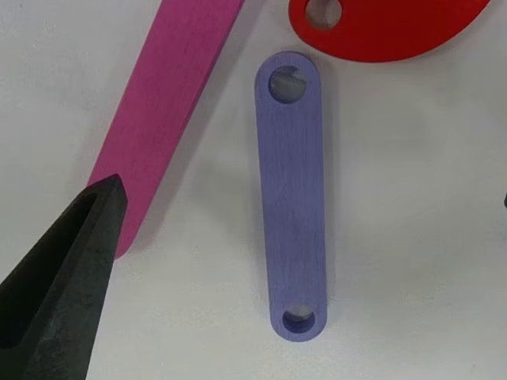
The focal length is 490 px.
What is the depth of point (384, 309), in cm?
16.1
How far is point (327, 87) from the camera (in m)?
0.138
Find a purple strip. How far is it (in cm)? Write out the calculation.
Pixel: (291, 199)
Edge pixels: (287, 51), (296, 341)
Apparent size = √((296 - 287)² + (341 - 51)²) = 290 px
True size ≈ 8.8 cm
Distance = focal length × true size / apparent size = 490 × 8.8 / 290 = 14.9 cm
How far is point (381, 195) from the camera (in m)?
0.148
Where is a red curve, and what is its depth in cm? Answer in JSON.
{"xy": [409, 9], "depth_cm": 12.6}
